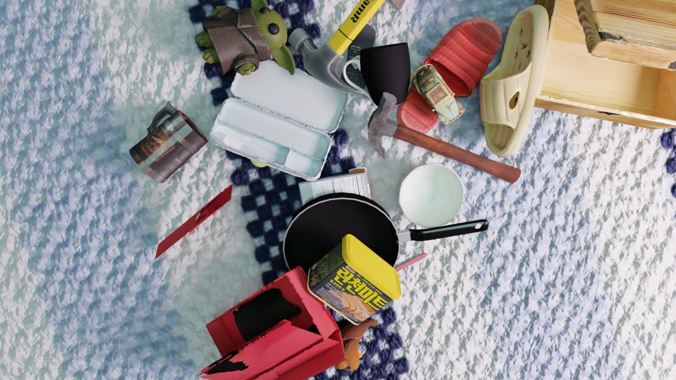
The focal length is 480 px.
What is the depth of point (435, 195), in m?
0.849
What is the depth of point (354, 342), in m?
0.879
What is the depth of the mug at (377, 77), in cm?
85.4
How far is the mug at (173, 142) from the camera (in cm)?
85.3
